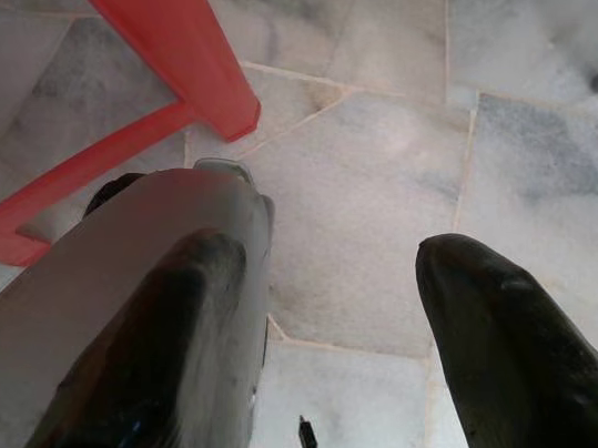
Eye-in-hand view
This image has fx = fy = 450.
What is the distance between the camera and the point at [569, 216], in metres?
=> 0.548
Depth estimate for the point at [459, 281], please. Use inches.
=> 3.0
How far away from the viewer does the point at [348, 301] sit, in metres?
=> 0.537
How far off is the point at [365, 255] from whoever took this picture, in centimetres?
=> 54.1
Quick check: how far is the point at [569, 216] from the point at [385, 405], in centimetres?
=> 32.9
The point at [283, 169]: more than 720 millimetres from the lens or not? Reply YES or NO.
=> NO
